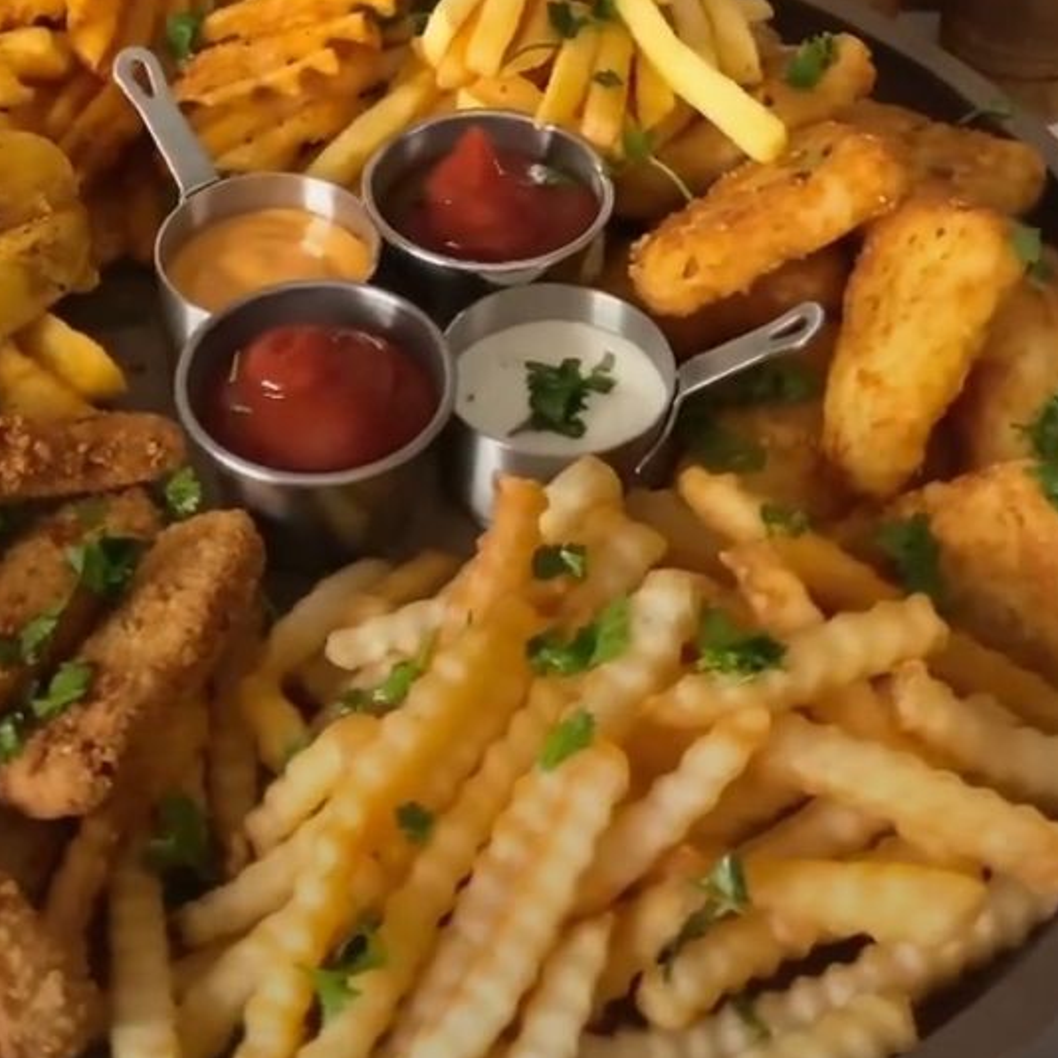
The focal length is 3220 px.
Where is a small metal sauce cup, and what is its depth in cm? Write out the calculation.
Location: (619, 329)
Edge pixels: (452, 426), (825, 314)
Size in pixels = sqrt((825 - 452)^2 + (426 - 314)^2) = 389 px
Real size: about 9.8 cm
Distance from the camera = focal length * real size / size in pixels = 3220 * 9.8 / 389 = 81.1 cm
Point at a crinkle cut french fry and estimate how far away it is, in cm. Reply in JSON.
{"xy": [365, 809], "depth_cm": 69.5}
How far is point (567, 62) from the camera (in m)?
0.872
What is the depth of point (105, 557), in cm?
76.6
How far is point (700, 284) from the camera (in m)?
0.813
